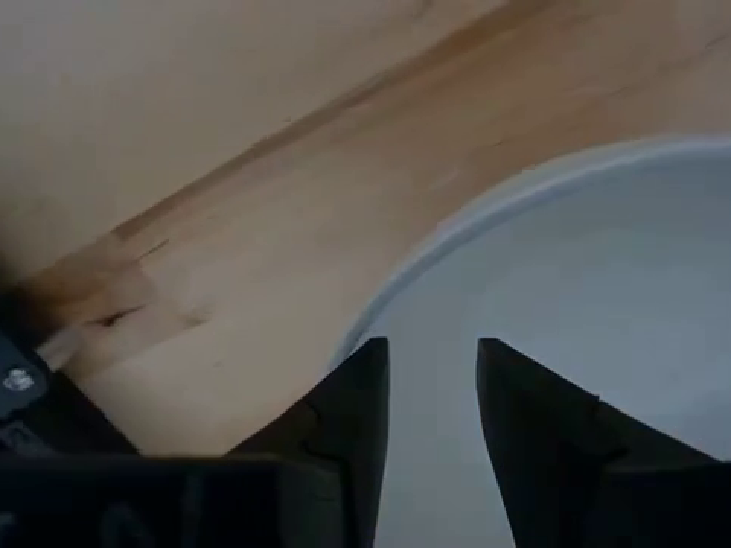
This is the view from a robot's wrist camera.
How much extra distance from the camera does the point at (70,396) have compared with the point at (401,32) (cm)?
by 7.9 cm
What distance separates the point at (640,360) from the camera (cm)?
Roughly 17.1 cm from the viewpoint.
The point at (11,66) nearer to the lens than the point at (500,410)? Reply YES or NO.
NO.
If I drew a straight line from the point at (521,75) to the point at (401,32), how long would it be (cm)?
approx 3.5 cm
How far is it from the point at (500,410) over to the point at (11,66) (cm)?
That's roughly 17.3 cm.
